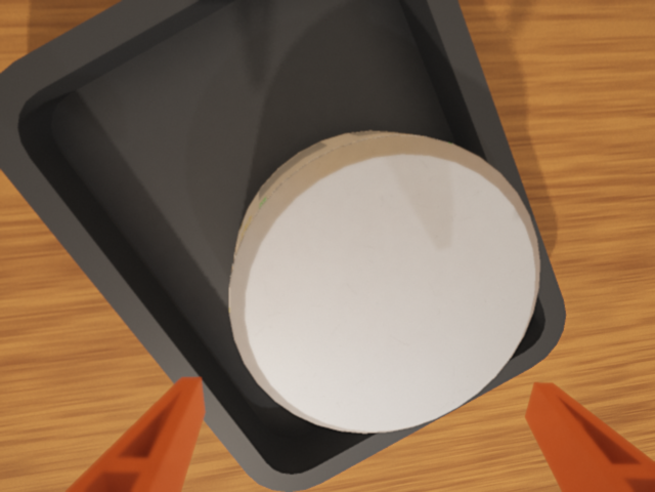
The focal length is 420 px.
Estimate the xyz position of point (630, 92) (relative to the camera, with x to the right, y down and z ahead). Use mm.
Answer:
(102, -51, 143)

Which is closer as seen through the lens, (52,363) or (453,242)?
(453,242)

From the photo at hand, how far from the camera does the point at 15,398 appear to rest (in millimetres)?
141

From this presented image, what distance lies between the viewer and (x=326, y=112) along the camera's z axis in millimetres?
126

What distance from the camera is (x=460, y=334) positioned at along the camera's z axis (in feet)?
0.377

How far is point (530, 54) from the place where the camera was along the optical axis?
13.4 cm

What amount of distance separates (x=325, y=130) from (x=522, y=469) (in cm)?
16.9

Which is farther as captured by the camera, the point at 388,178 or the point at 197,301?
the point at 197,301

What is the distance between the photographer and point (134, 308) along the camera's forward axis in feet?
0.385

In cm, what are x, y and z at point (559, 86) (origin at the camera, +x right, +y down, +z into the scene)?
(7.5, -5.2, 13.8)

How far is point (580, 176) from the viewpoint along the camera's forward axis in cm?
14.9

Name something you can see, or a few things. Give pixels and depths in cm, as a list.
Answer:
- can (382, 280): 10.7 cm
- tray (194, 146): 12.4 cm

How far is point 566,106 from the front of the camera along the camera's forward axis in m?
0.140

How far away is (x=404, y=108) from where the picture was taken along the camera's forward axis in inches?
5.10

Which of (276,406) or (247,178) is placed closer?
(247,178)

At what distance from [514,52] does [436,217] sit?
68 mm

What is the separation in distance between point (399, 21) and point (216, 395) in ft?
0.406

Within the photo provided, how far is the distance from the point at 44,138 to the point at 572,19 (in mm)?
158
